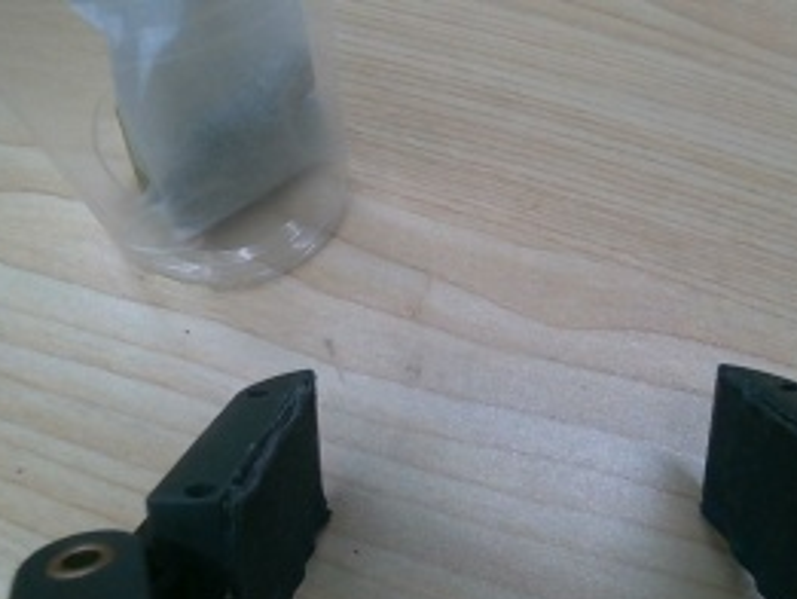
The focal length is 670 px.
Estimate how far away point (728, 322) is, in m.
0.124
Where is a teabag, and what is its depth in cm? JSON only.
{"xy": [212, 56], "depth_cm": 10.5}
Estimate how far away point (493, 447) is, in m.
0.111
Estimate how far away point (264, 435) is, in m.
0.074
